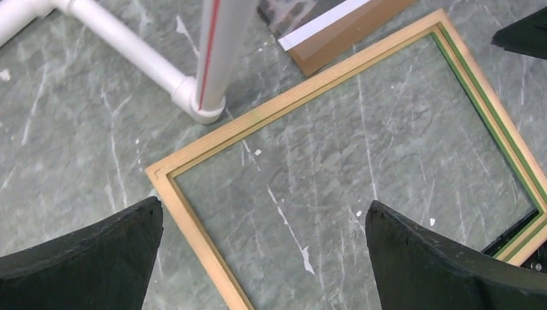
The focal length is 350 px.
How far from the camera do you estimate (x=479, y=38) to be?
0.51m

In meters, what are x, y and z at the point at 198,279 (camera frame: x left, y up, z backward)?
(0.078, -0.129, -0.357)

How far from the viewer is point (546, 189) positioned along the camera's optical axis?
462 millimetres

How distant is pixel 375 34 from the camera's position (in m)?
0.46

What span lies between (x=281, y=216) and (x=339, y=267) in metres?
0.09

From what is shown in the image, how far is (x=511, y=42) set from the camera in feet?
1.11

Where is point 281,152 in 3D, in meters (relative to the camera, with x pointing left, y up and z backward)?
(-0.009, 0.002, -0.401)

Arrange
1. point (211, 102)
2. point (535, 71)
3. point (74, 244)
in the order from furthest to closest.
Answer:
point (535, 71), point (211, 102), point (74, 244)

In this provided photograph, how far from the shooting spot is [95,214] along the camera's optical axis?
340 mm

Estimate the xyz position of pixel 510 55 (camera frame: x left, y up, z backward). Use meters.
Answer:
(-0.359, 0.150, -0.520)

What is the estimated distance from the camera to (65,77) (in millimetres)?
350

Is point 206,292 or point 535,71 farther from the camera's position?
point 535,71

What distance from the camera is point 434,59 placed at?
47.9 cm

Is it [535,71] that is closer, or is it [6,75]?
[6,75]

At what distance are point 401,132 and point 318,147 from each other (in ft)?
0.39

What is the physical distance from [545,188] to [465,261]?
1.645 feet

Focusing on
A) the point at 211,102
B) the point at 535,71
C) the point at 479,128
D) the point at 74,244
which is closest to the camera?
the point at 74,244

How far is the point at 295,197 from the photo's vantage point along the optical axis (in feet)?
1.30

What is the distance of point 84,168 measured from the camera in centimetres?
34.3

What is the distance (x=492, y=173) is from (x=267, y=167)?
328mm

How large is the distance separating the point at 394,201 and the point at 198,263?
248mm

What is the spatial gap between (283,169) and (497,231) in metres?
0.32
